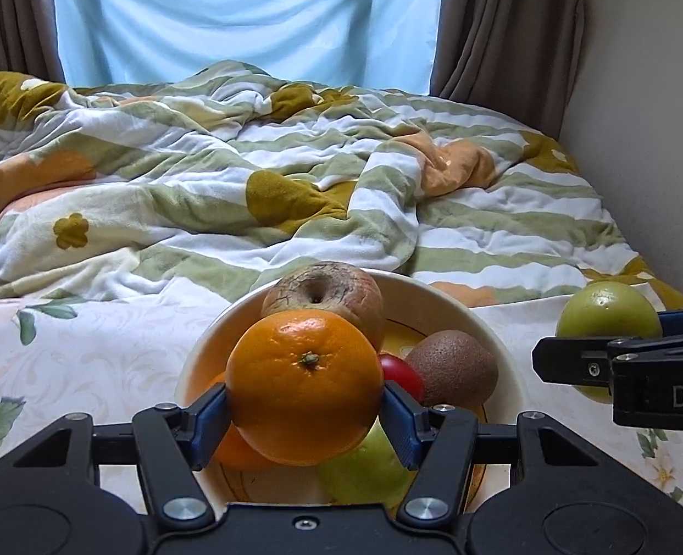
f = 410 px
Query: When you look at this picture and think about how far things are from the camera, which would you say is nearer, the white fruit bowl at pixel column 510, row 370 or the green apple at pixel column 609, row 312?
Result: Between the white fruit bowl at pixel column 510, row 370 and the green apple at pixel column 609, row 312, the one that comes first in depth is the green apple.
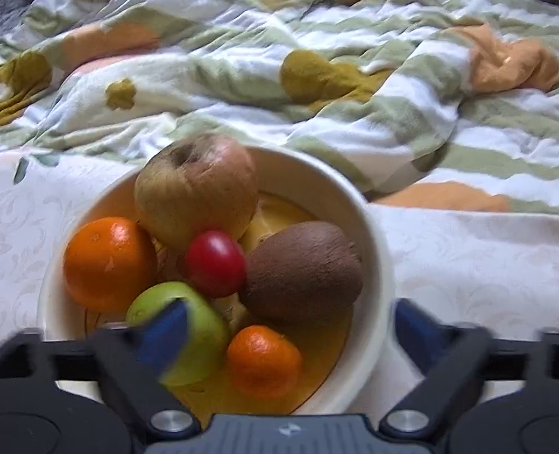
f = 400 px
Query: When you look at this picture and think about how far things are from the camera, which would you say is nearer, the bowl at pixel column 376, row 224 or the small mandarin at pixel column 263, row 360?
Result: Between the bowl at pixel column 376, row 224 and the small mandarin at pixel column 263, row 360, the one that comes first in depth is the small mandarin.
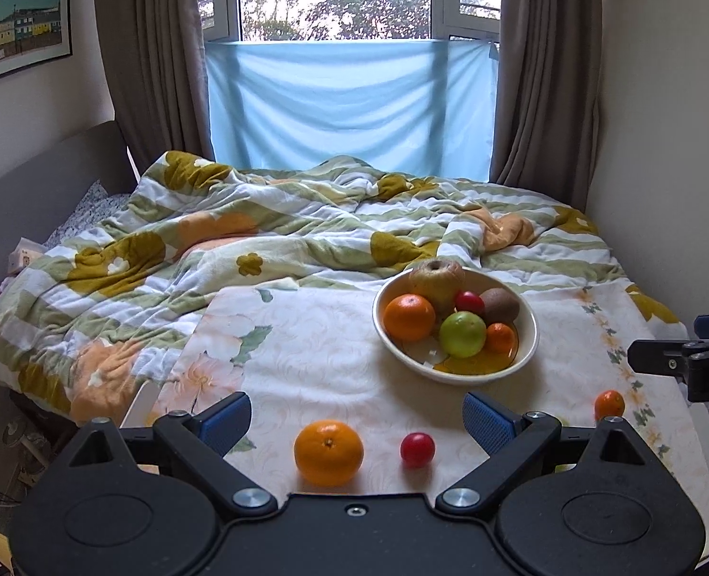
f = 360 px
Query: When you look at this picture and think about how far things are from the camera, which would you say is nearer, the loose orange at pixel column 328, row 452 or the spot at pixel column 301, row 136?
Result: Between the loose orange at pixel column 328, row 452 and the spot at pixel column 301, row 136, the one that comes first in depth is the loose orange at pixel column 328, row 452.
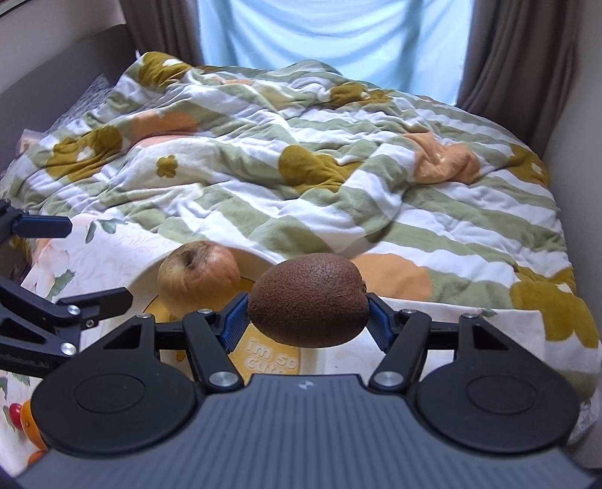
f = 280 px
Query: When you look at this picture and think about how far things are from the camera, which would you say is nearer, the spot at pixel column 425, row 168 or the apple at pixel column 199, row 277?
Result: Between the spot at pixel column 425, row 168 and the apple at pixel column 199, row 277, the one that comes first in depth is the apple at pixel column 199, row 277.
